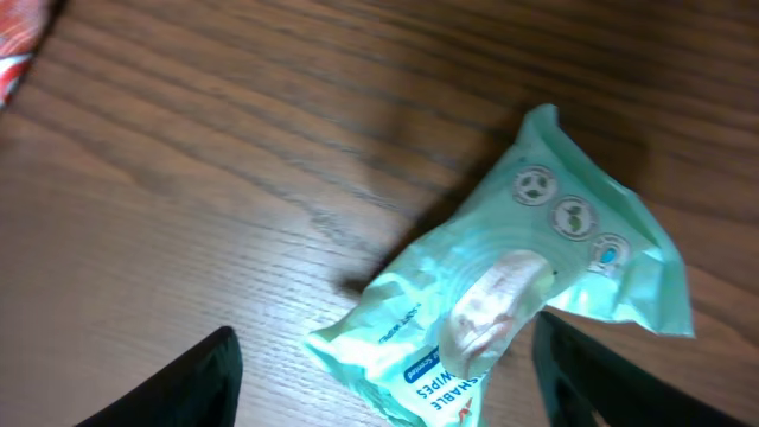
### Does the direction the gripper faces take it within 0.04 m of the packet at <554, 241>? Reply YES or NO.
NO.

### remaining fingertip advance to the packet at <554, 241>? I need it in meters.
0.024 m.

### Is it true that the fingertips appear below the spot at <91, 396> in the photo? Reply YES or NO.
NO.

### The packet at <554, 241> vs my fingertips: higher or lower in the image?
Higher.

